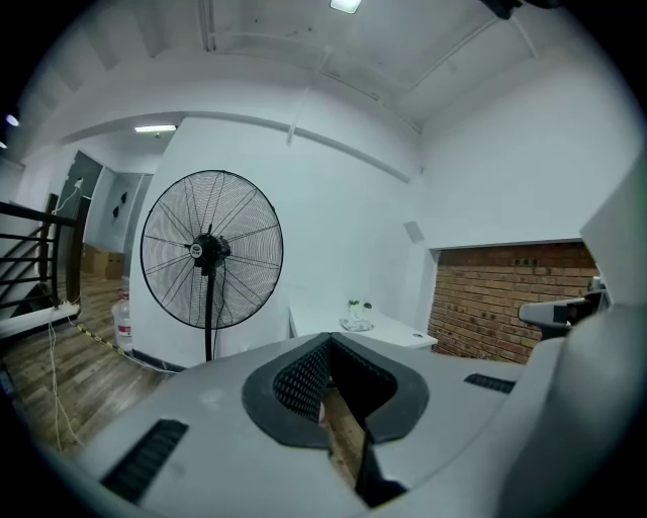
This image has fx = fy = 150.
What distance is the spot at [373, 269] from the camera at? 1.227 m.
How far from the camera would you say the spot at [325, 191] is? 1.104 m.
What's the straight distance from the spot at [325, 191] over to the spot at [309, 225]? 0.294 m.
Which has the lower depth value, the spot at [378, 234] or the spot at [309, 290]? The spot at [309, 290].
What's the camera's distance to the spot at [312, 239]? 1.071 m.
In this image, is the spot at [309, 225] over 2 m away from the camera? No.
How far is the spot at [350, 150] from where the picture was taken? 1.146 m.
